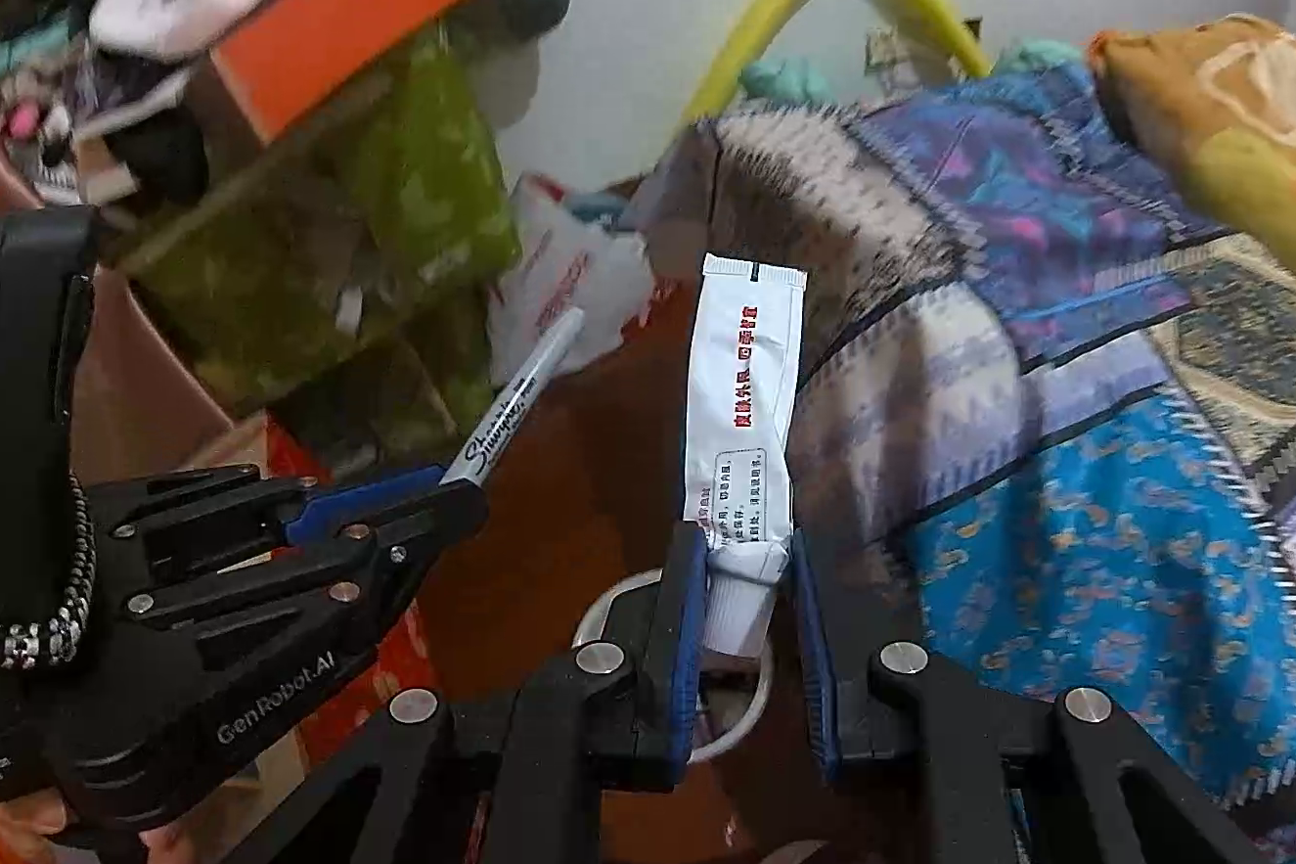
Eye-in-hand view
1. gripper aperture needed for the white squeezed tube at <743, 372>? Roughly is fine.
2 cm
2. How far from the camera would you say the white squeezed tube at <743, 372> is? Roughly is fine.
15 cm
